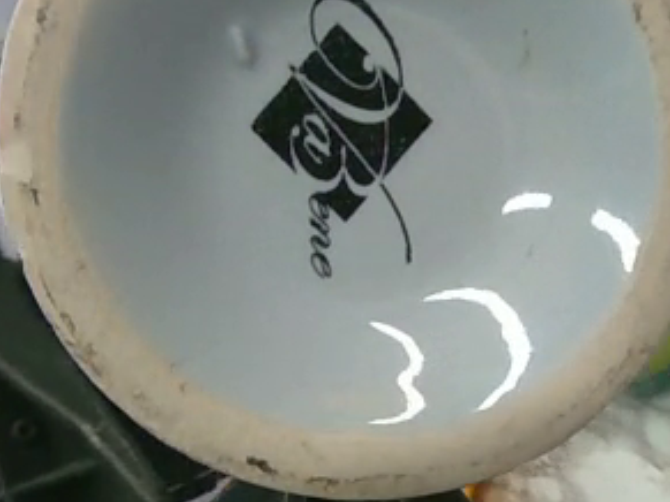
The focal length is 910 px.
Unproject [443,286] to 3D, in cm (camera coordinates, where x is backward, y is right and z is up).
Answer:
(-9.7, 1.2, -0.4)

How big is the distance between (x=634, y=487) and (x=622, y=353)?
59.5cm

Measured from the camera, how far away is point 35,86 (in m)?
0.085

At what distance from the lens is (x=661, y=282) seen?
0.089 metres

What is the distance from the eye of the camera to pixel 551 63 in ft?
0.309

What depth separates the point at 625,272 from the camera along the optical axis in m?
0.090

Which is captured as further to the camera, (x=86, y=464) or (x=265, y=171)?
(x=86, y=464)

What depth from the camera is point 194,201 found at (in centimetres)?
9.5

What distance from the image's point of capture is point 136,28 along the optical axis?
0.291 ft

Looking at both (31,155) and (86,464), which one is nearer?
(31,155)

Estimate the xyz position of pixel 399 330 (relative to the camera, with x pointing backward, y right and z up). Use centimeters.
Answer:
(-9.5, 0.7, -0.8)

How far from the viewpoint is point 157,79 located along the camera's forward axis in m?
0.092

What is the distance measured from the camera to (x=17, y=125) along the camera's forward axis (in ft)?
0.280

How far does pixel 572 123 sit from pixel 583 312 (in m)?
0.020

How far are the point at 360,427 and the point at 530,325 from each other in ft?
0.066

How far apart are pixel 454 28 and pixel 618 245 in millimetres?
28

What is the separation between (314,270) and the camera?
3.83 inches

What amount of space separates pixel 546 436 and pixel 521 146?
1.24 inches

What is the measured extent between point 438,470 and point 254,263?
0.095ft

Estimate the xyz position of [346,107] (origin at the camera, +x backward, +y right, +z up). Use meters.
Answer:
(-0.097, 0.001, 0.015)
